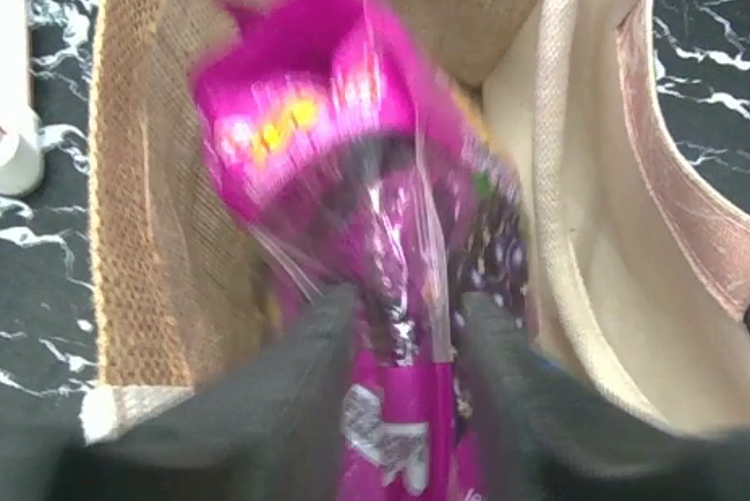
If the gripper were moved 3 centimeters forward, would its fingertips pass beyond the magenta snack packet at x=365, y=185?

Yes

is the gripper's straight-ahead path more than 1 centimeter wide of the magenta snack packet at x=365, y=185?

Yes

